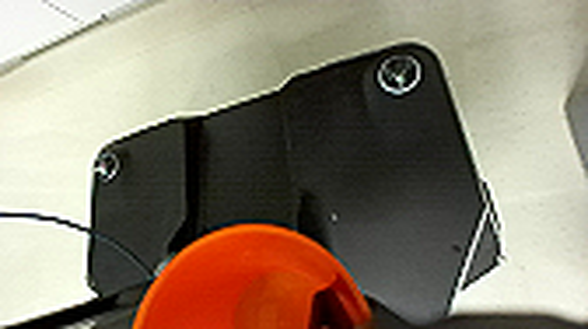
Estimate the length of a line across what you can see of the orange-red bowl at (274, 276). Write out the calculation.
Real size ≈ 7.1 cm
Opposite edges: (162, 276), (348, 276)
Size in the image = 348 − 162 = 186 px
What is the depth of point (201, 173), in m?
0.565
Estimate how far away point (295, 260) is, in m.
0.136
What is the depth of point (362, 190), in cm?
41.9
